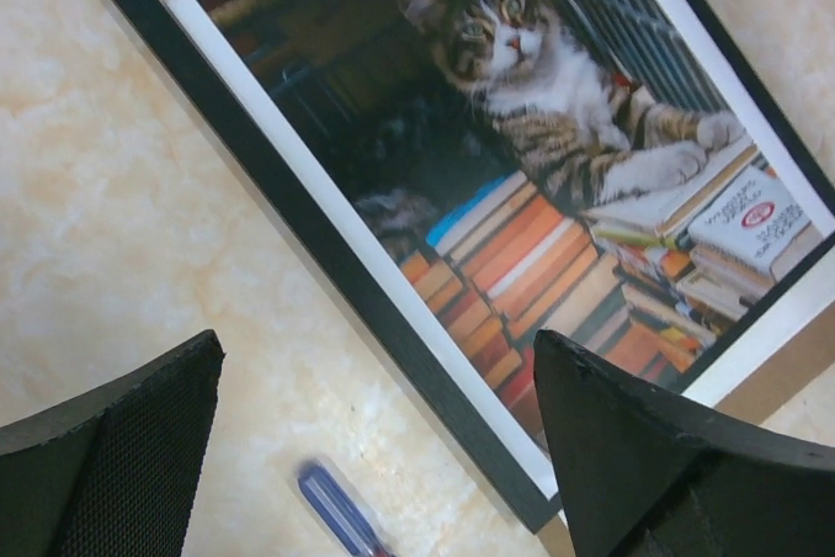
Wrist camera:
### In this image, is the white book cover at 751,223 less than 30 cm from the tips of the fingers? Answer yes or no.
No.

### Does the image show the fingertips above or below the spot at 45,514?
Above.

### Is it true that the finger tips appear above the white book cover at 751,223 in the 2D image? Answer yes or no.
No.

